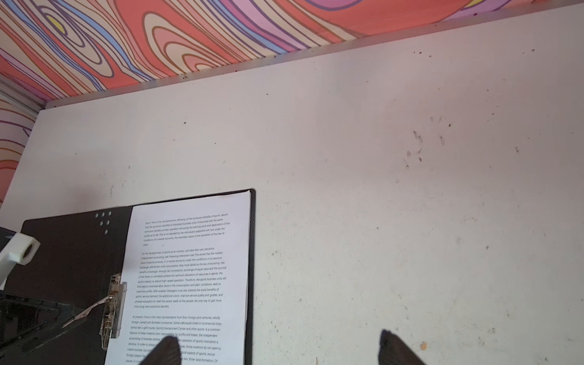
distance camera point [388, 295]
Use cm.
29.5
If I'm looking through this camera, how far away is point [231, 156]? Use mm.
419
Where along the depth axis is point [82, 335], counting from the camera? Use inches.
14.5
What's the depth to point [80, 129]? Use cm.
54.8
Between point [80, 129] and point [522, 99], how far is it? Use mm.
748
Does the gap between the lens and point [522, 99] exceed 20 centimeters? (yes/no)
Yes.
